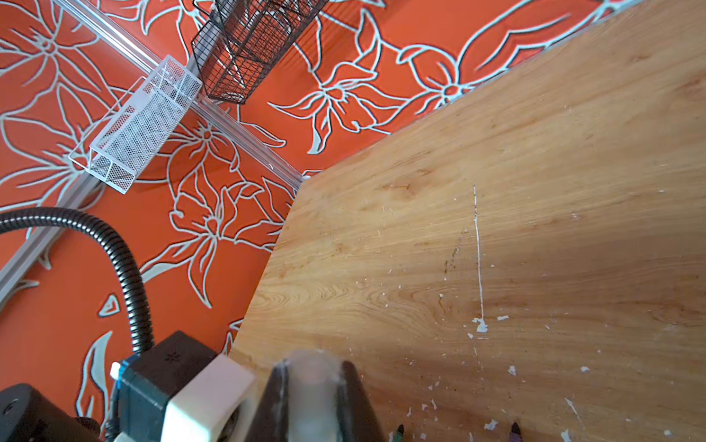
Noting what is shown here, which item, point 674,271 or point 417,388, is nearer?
point 674,271

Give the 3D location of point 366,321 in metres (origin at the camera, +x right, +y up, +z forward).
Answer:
(0.015, -0.125, 0.447)

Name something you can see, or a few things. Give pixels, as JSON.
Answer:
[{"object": "clear pen cap", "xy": [313, 413]}]

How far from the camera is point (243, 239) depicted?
812 mm

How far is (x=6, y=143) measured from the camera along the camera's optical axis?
516mm

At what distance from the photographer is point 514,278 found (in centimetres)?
33.3

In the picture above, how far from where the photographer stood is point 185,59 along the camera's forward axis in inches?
26.85

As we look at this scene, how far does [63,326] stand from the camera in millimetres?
541

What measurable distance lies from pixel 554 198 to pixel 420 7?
1.093 feet

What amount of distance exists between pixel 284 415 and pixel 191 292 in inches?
28.86

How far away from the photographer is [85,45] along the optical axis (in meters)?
0.629

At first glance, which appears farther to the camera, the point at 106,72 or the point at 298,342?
the point at 106,72

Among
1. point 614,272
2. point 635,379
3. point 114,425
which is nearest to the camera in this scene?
point 114,425

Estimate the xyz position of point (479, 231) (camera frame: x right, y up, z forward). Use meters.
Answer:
(0.142, -0.009, 0.389)

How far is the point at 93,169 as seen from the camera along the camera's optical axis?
57.6 cm

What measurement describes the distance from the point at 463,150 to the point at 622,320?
10.83 inches

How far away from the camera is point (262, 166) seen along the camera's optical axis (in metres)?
0.888

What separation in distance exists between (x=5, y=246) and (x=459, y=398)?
0.746 meters
